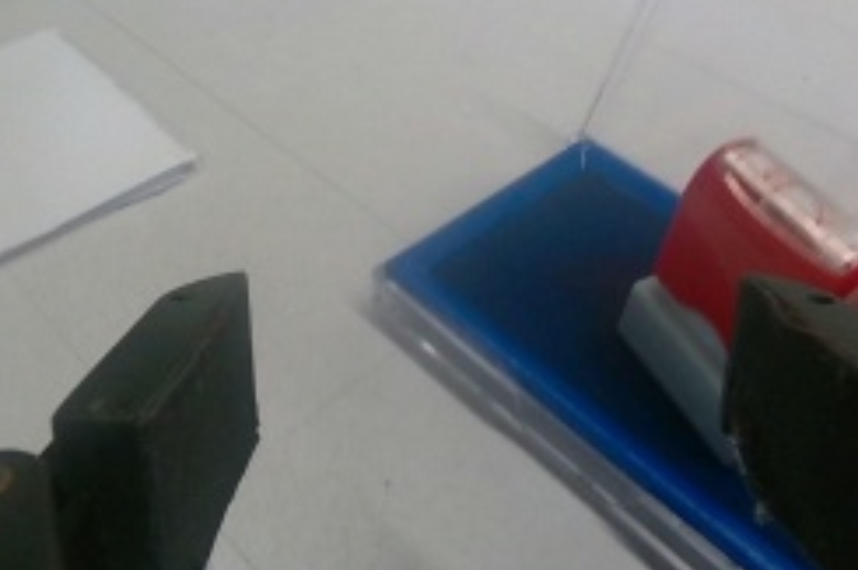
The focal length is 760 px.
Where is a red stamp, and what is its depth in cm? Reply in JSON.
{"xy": [761, 250], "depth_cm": 14.6}
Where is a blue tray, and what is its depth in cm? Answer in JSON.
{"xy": [523, 260], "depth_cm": 20.2}
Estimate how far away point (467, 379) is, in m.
0.192
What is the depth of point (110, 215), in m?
0.228
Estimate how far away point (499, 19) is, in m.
0.317
